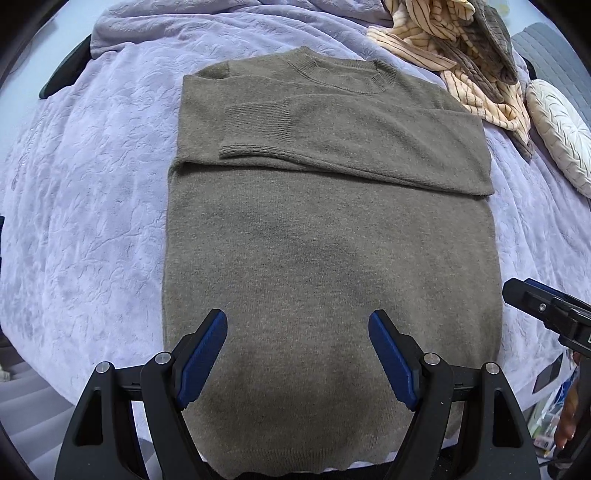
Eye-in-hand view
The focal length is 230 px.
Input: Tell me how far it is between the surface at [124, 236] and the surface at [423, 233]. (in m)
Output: 0.282 m
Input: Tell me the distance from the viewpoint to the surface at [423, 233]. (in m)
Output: 0.180 m
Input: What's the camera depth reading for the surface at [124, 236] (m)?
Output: 0.178 m
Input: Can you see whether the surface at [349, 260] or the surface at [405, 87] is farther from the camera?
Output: the surface at [405, 87]
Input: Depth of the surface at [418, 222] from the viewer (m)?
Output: 0.183 m
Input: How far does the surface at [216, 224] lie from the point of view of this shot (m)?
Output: 0.169 m
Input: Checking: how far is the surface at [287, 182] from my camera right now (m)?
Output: 0.187 m
